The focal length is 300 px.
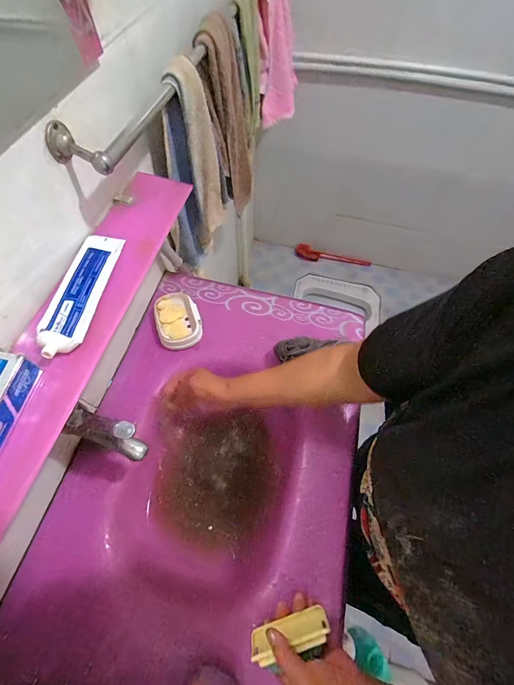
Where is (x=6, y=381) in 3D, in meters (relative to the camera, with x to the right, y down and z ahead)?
(-0.250, 0.039, 0.294)

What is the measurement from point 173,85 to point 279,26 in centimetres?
61.3

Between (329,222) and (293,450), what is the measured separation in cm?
138.8

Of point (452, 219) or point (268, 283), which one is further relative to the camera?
point (268, 283)

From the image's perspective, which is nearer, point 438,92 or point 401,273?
point 438,92

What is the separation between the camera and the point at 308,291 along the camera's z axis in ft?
5.51

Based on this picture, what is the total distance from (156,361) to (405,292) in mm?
1470

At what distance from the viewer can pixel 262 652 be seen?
1.210 ft

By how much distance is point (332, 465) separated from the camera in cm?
54.2

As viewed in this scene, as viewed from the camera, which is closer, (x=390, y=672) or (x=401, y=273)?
(x=390, y=672)

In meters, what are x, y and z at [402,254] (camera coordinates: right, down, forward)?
(0.800, -0.484, 1.619)

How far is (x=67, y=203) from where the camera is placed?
1.254 feet

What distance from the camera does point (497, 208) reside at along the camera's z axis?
4.526 ft

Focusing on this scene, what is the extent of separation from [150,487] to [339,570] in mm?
349

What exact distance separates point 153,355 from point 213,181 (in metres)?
0.39

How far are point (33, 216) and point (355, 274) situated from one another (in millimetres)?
1620

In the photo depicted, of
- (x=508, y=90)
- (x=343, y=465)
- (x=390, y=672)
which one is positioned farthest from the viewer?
(x=508, y=90)

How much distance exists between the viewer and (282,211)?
1.67 metres

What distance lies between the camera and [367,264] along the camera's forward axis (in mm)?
1721

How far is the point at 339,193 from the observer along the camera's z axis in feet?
4.62

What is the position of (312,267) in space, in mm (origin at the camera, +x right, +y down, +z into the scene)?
(327, -440, 1731)

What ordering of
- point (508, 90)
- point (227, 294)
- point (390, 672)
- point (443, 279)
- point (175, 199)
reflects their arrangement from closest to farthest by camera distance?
point (175, 199) < point (227, 294) < point (390, 672) < point (508, 90) < point (443, 279)

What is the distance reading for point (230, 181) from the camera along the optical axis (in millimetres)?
775
